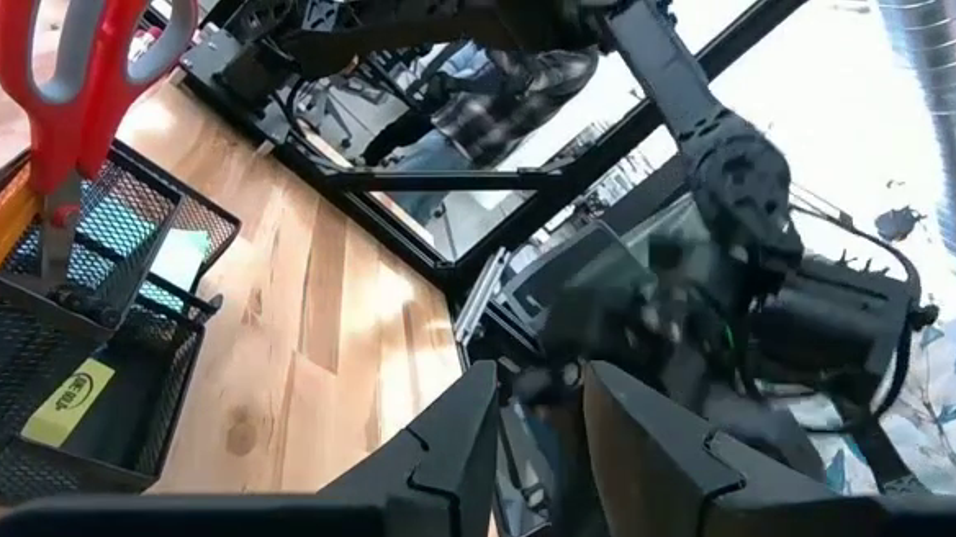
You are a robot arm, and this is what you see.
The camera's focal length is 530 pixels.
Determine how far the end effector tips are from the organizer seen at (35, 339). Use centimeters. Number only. 16.6
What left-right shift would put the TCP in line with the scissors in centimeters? 16.4 to the left
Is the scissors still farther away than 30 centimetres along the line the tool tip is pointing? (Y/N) N
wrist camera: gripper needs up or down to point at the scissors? up
